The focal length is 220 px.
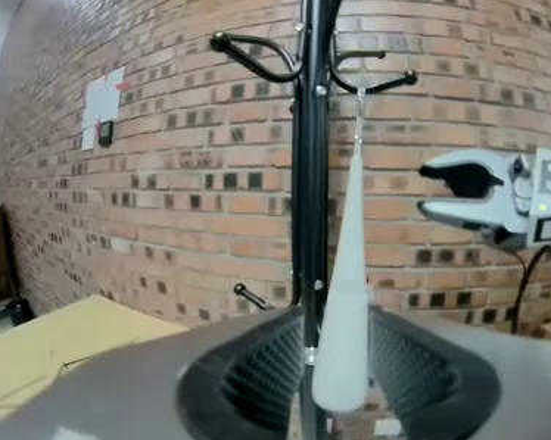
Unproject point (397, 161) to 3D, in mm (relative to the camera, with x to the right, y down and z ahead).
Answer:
(278, -138, 451)

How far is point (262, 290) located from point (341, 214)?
30.8cm

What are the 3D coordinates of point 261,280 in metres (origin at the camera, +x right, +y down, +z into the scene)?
(-0.042, 0.168, 0.621)

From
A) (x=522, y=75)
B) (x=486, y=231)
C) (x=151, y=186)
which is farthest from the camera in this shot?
(x=151, y=186)

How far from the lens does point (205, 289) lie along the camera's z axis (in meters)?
0.699

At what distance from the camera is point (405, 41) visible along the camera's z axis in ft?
1.291

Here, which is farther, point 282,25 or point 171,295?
point 171,295

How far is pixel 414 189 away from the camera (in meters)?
0.446

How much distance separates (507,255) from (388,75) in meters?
0.566

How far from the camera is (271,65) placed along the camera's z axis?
0.528 m

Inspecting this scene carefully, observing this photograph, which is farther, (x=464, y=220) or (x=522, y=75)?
(x=522, y=75)

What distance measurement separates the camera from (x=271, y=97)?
539 mm

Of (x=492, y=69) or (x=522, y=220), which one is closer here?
(x=522, y=220)

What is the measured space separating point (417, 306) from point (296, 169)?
0.488 m

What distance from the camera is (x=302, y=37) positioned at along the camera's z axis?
237 mm

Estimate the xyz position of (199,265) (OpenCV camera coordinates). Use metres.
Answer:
(-0.235, 0.140, 0.693)

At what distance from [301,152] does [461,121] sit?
1.443 ft

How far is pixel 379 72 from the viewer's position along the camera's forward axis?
433 mm

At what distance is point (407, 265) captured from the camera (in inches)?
18.79

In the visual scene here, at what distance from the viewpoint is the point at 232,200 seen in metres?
0.618

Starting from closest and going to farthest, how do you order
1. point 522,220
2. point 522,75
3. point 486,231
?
point 522,220
point 486,231
point 522,75

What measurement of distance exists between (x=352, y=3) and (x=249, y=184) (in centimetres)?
57.9

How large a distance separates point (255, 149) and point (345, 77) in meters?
0.294
